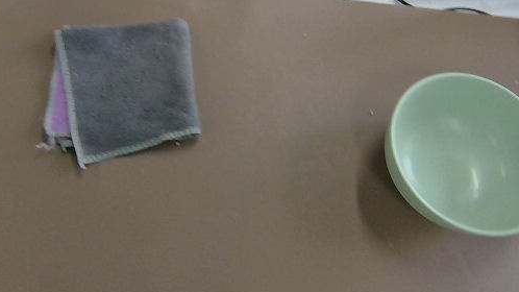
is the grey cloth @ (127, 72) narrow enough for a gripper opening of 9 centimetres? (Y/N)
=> N
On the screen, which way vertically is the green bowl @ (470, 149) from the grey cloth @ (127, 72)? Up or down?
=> down
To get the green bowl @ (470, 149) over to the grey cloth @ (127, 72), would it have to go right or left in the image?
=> left
